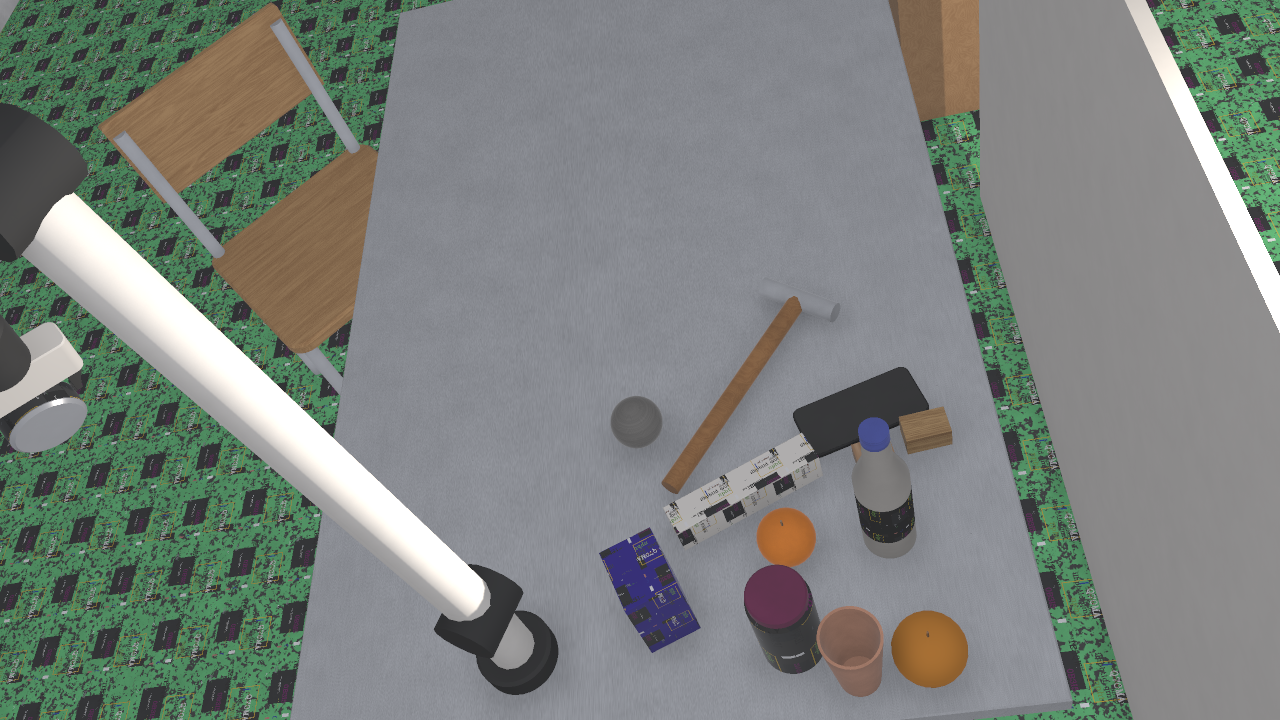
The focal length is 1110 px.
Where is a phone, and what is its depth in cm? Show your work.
Pixel: (856, 404)
Edge pixels: (804, 435), (918, 388)
Size in pixels = √((918 - 804)² + (435 - 388)²) = 123 px
Real size ≈ 15.1 cm
Distance from the camera = focal length · real size / size in pixels = 1110 · 15.1 / 123 = 136.3 cm
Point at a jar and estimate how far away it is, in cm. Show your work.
Pixel: (783, 618)
Edge pixels: (753, 629), (815, 609)
Size in pixels = √((815 - 753)² + (629 - 609)²) = 65 px
Real size ≈ 6.5 cm
Distance from the camera = focal length · real size / size in pixels = 1110 · 6.5 / 65 = 111.0 cm
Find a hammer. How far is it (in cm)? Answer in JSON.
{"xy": [749, 372], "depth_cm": 141.8}
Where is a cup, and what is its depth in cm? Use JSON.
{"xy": [852, 647], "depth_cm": 118.0}
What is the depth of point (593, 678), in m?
1.260
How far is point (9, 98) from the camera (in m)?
3.928
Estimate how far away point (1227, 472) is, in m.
1.161
